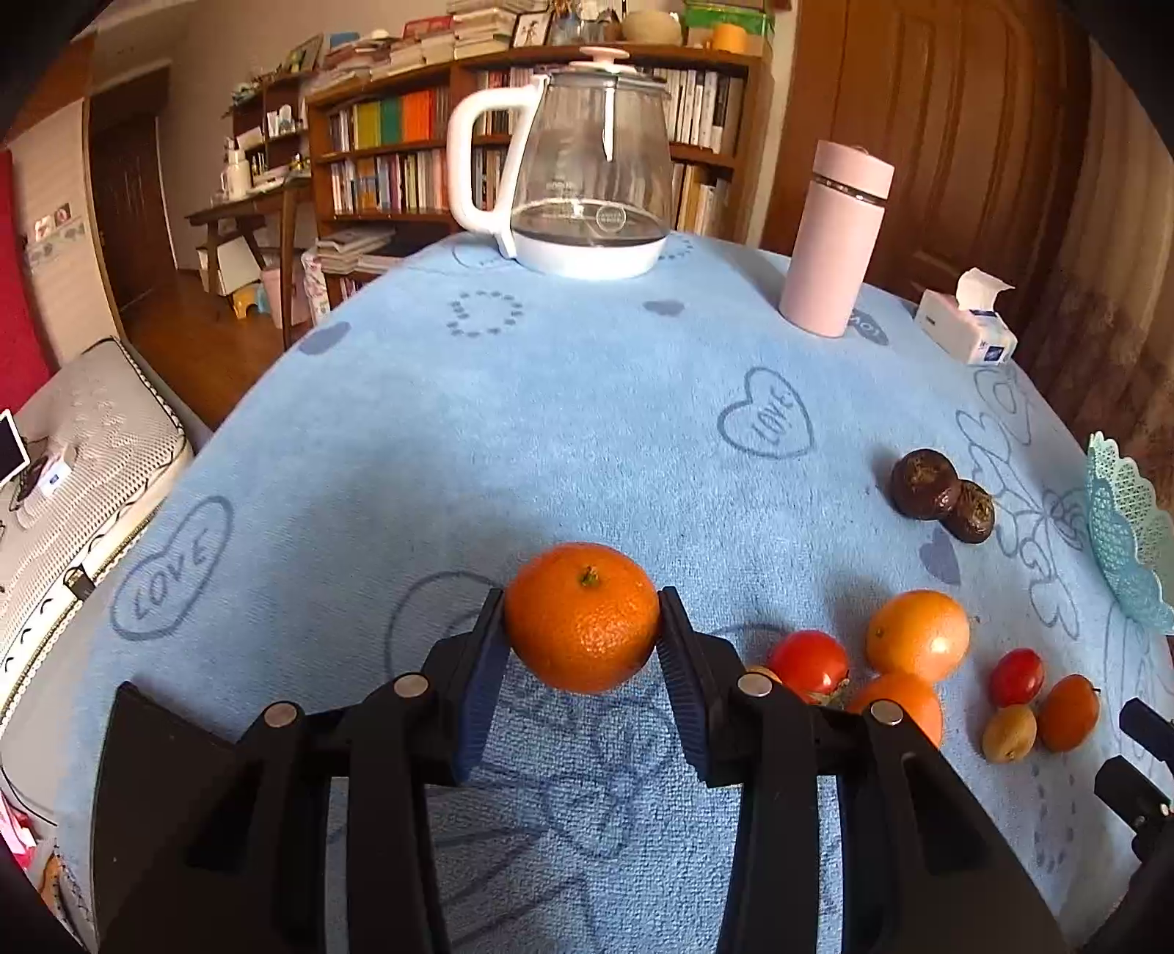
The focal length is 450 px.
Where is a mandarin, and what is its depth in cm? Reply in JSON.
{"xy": [581, 617], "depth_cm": 9.8}
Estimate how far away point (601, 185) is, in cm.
30.1
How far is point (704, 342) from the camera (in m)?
0.277
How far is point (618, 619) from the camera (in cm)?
9.9
